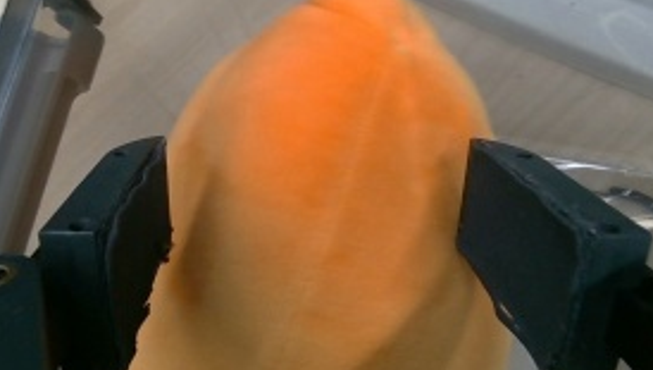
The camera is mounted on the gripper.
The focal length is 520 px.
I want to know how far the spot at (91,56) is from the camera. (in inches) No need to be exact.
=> 5 inches
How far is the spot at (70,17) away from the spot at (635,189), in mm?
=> 217 millimeters
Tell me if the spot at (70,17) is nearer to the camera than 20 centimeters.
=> yes
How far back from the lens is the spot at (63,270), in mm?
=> 66 millimeters
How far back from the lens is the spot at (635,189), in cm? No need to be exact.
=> 22 centimeters
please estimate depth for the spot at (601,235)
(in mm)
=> 71 millimeters
